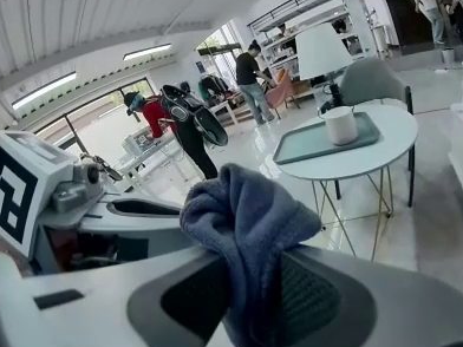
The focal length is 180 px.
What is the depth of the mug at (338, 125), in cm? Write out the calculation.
True size ≈ 8.0 cm
Edge pixels: (327, 130), (354, 120)
Apparent size = √((354 - 327)² + (130 - 120)²) = 29 px
Distance from the camera = focal length · true size / apparent size = 180 · 8.0 / 29 = 49.7 cm
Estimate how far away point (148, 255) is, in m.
0.111
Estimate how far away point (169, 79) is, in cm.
493.9
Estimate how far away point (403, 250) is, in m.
0.647
